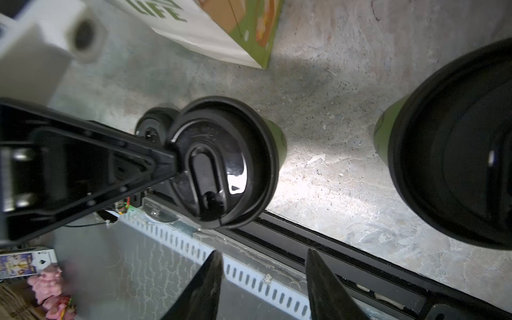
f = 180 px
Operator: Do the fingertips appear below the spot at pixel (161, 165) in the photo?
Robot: Yes.
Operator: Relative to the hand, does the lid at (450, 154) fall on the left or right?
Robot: Right.
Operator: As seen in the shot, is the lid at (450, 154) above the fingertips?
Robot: Yes.
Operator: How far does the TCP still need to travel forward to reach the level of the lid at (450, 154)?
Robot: Around 0.011 metres.
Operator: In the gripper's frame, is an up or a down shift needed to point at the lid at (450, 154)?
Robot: Up.
